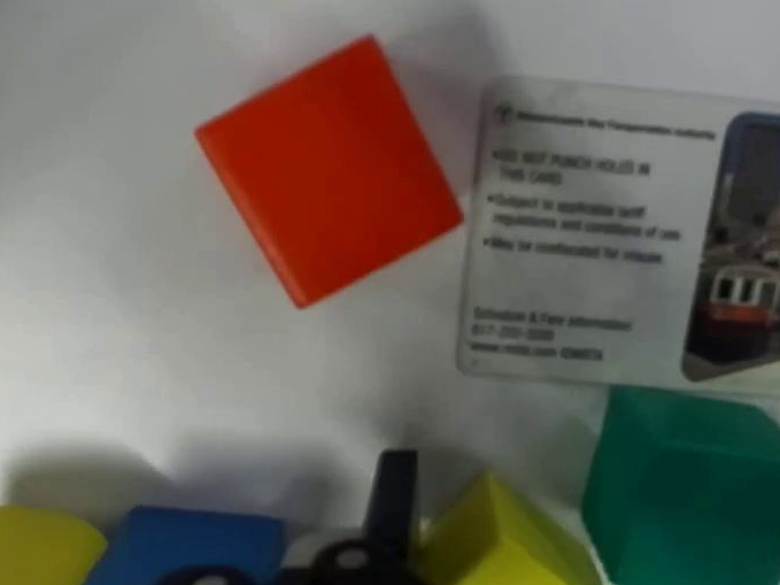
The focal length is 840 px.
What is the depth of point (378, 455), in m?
0.165
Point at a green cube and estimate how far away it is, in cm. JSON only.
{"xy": [702, 497], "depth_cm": 14.0}
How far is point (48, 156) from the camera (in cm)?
14.3
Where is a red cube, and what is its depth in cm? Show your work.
Pixel: (331, 175)
Opposite edges: (282, 80), (382, 267)
Apparent size = sqrt((382 - 282)**2 + (267 - 80)**2) = 212 px
Physical size ~ 2.9 cm
Depth = focal length * physical size / apparent size = 840 * 2.9 / 212 = 11.5 cm
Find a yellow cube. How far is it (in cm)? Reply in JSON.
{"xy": [518, 576], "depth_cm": 14.3}
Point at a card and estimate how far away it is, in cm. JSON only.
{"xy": [696, 238], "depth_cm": 15.4}
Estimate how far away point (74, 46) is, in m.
0.137
